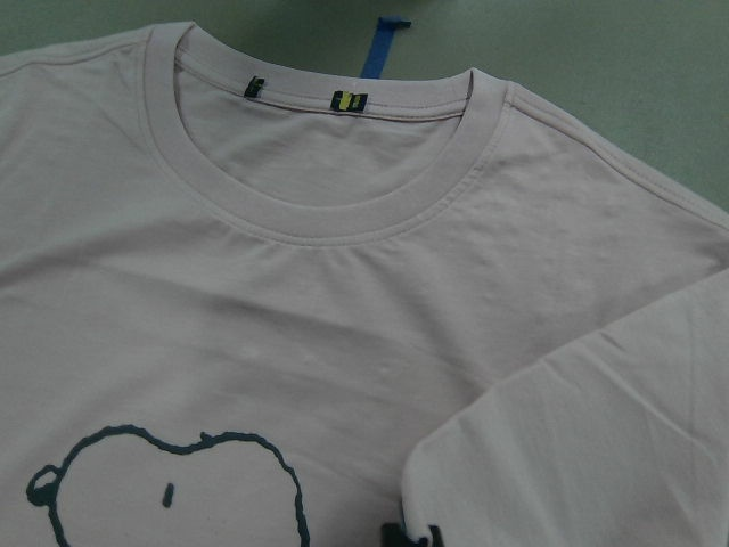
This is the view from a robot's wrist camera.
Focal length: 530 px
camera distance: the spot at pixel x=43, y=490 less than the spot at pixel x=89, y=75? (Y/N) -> Y
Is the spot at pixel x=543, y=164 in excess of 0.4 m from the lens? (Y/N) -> N
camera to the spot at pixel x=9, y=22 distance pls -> I'd estimate 0.302 m.
